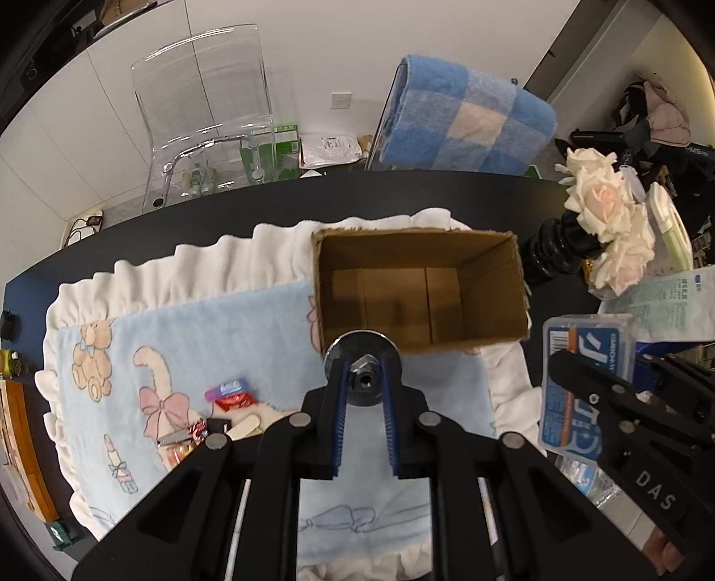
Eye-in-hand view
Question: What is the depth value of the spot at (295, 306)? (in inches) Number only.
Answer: 12.5

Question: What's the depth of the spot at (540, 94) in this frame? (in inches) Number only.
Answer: 62.8

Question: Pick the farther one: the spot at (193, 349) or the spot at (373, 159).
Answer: spot at (373, 159)

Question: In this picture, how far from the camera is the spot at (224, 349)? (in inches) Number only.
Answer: 11.5

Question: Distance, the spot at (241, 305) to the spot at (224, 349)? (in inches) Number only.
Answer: 2.3

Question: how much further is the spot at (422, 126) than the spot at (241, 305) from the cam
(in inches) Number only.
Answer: 7.2

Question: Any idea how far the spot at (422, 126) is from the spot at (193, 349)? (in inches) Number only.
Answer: 22.7

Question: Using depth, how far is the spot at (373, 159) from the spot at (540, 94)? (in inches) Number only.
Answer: 95.2

